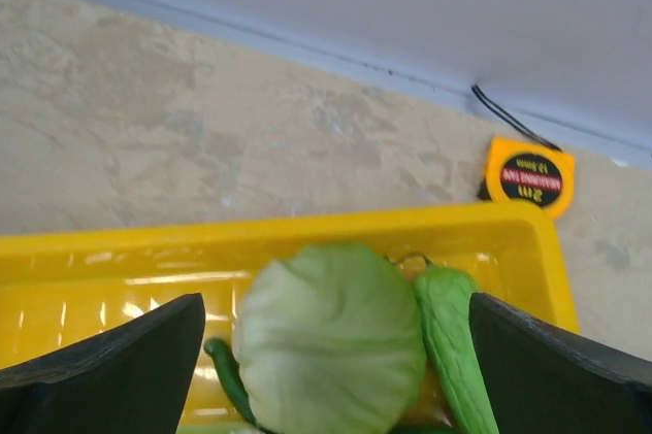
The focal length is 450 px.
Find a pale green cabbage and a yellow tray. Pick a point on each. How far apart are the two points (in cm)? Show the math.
Pale green cabbage: pixel (329, 352), depth ~ 19.0 cm
Yellow tray: pixel (4, 299), depth ~ 28.8 cm
Offset in the image plane ~ 21.5 cm
Depth offset = 28.8 - 19.0 = 9.8 cm
Distance = sqrt(offset in the image plane**2 + depth offset**2) = sqrt(21.5**2 + 9.8**2) = 23.6 cm
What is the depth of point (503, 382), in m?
0.112
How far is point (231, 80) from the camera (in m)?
0.349
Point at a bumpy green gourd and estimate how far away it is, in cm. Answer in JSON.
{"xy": [445, 287], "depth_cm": 24.4}
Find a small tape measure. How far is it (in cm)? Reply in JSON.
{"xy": [529, 168], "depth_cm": 29.1}
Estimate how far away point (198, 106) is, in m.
0.341
